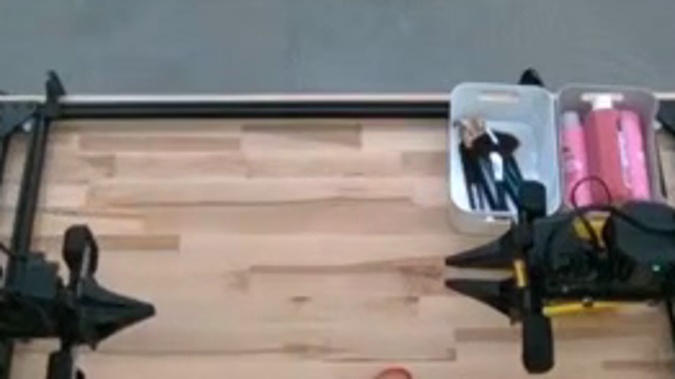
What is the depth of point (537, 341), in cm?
74.8
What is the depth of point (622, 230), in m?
0.71
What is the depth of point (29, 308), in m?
0.81
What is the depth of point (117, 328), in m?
0.89
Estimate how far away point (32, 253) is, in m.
0.83
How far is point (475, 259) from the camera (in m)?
0.83
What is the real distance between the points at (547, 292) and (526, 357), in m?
0.07
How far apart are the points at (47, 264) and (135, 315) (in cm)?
10.8
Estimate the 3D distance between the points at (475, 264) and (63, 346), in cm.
43.7
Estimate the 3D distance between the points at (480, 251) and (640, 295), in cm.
15.5
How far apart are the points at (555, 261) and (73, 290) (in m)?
0.50
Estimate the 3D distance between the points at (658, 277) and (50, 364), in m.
0.59
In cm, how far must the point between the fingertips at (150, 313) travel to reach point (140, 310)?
1.3
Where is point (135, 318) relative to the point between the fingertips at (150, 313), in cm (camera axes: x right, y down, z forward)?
-1.5, 0.5, -0.9
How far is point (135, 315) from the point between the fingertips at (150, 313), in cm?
1.8
